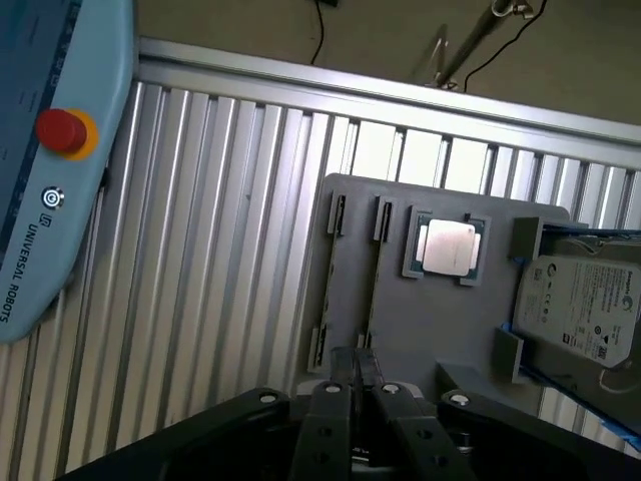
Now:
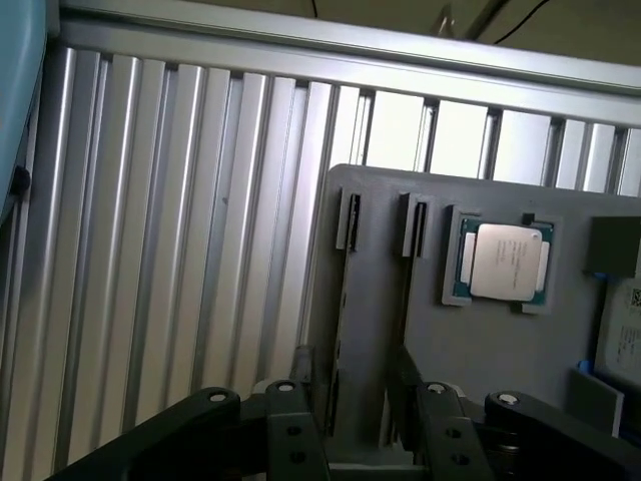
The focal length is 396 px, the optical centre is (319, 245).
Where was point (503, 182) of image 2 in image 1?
[449, 190]
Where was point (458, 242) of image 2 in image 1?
[415, 231]
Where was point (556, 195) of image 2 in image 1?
[487, 201]
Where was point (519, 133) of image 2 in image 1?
[464, 154]
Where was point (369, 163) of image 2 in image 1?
[354, 173]
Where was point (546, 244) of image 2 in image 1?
[478, 235]
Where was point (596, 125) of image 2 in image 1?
[520, 151]
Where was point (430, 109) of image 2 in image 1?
[400, 134]
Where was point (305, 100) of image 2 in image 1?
[309, 125]
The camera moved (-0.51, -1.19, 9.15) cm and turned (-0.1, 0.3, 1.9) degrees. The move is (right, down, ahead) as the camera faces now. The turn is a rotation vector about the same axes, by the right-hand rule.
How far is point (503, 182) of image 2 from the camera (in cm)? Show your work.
In image 1: (449, 190)
Lens distortion: small
Without the rotation = (449, 190) rotated by (0.1, -0.3, -1.9) degrees = (445, 185)
Disparity in x = 445 − 503 = -58 px
Pixels from centre = 445 − 319 = 126 px
Depth = (focal length × move right − pixels from centre × move ahead) ÷ disparity = (396 × (-0.51) − 126 × 9.15) ÷ (-58) = (-201.96 − 1152.9) ÷ (-58) = -1354.86 ÷ (-58) = 23.4 cm
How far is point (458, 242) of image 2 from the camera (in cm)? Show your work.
In image 1: (415, 231)
Lens distortion: small
Without the rotation = (415, 231) rotated by (0.1, -0.3, -1.9) degrees = (412, 227)
Disparity in x = 412 − 458 = -46 px
Pixels from centre = 412 − 319 = 93 px
Depth = (focal length × move right − pixels from centre × move ahead) ÷ disparity = (396 × (-0.51) − 93 × 9.15) ÷ (-46) = (-201.96 − 850.95) ÷ (-46) = -1052.91 ÷ (-46) = 22.9 cm
